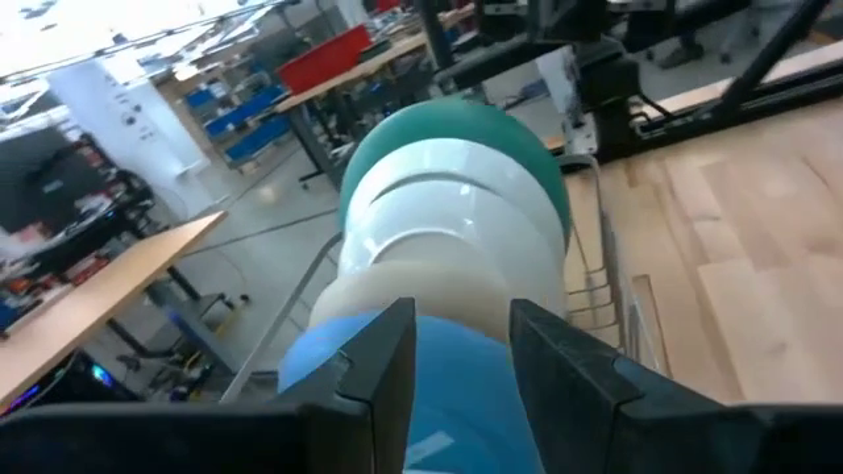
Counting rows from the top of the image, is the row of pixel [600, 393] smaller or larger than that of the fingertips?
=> Larger.
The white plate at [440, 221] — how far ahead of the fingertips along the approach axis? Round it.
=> 27 cm.
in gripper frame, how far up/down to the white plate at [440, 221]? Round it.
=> 6 cm down.
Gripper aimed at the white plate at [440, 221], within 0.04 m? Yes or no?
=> no
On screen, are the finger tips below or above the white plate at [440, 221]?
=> Below.
